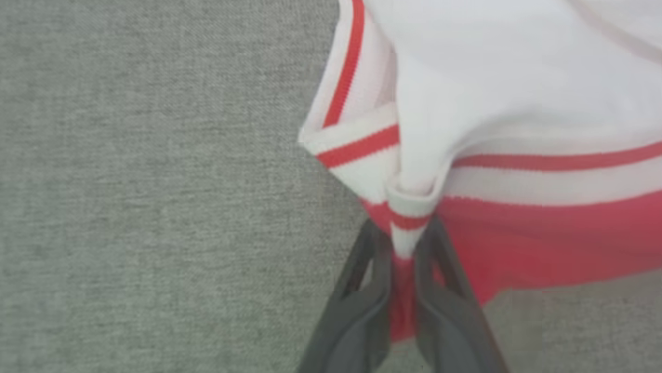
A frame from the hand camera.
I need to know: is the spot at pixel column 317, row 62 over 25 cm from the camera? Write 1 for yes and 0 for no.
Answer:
0
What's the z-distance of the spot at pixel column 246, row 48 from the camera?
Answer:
About 15.8 cm
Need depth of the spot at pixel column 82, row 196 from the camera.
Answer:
About 14.9 cm
